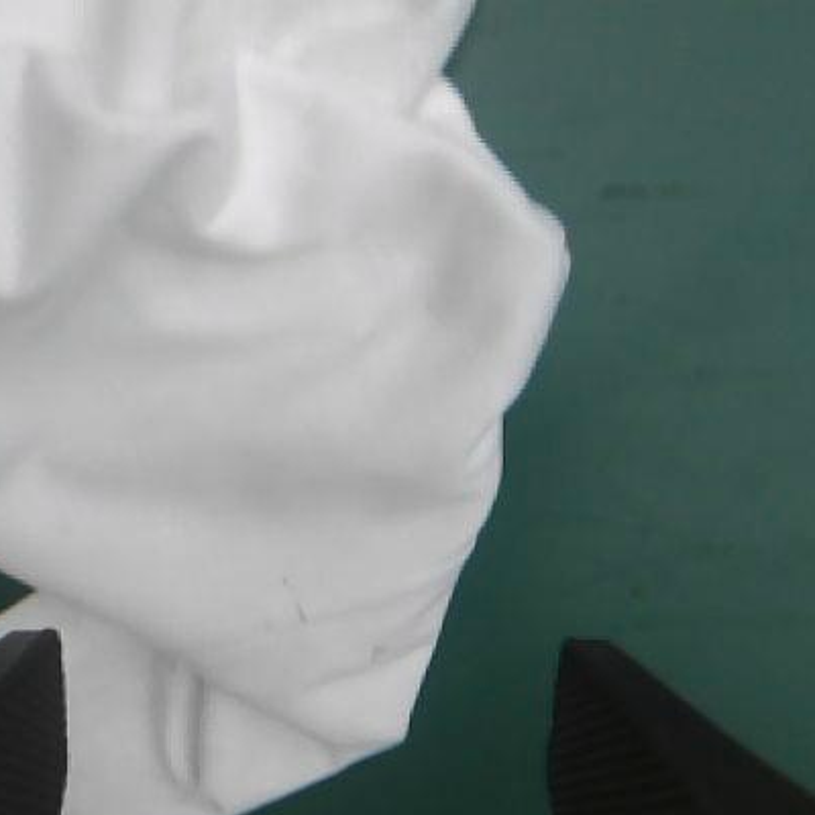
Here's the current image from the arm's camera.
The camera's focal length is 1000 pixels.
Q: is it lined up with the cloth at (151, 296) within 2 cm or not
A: Nope
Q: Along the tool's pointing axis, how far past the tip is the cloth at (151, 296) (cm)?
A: 11.9 cm
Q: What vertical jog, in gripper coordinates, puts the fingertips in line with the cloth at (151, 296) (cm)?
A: Up: 2.4 cm
